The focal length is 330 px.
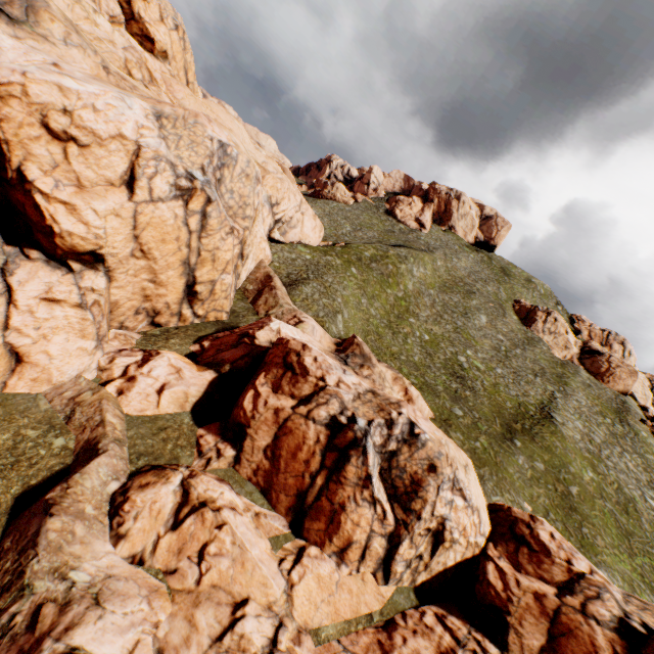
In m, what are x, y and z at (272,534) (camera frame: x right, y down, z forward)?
(-2.74, 10.40, 16.36)

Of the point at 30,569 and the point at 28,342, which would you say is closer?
the point at 30,569

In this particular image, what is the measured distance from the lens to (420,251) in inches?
2798

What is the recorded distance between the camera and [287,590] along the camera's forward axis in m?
14.1

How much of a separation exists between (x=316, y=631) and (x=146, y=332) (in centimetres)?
2170

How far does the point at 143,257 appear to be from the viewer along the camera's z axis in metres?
21.8

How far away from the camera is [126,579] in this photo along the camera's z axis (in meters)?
12.2

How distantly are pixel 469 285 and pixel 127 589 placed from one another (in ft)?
235

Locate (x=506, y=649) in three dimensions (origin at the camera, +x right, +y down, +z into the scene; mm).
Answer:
(8055, 14481, 14688)

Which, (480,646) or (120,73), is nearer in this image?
(480,646)

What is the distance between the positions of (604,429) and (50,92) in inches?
2535

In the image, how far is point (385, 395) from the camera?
71.5 feet

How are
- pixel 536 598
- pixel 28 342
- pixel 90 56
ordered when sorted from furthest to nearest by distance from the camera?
pixel 90 56, pixel 28 342, pixel 536 598

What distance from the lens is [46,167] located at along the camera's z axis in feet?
55.1

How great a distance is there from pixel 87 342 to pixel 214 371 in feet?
24.6

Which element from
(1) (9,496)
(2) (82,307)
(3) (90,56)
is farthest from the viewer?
(3) (90,56)

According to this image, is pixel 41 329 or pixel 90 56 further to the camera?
pixel 90 56

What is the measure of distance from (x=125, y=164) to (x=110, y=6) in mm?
26280

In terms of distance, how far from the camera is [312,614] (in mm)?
14055

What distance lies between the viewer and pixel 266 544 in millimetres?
15695

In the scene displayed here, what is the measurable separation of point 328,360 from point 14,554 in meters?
16.3

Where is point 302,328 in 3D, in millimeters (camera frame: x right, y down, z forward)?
(-2309, 147, 31438)

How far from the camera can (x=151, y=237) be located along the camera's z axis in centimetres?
2144
